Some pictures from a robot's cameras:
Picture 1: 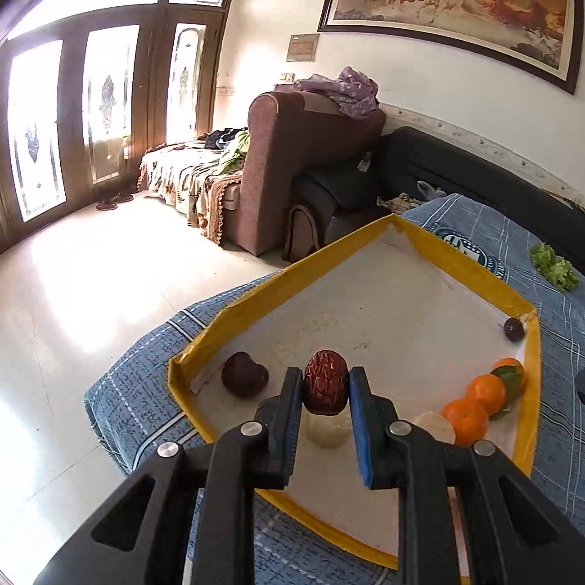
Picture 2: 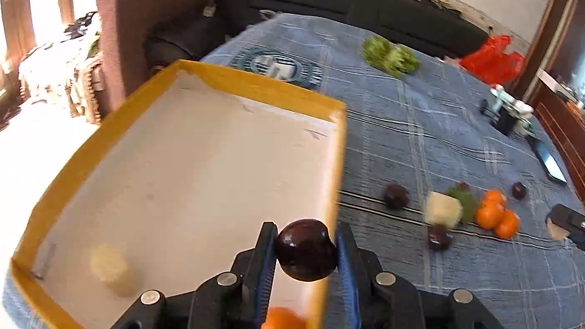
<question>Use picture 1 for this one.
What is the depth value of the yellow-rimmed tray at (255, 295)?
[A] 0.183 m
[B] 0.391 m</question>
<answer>[A]</answer>
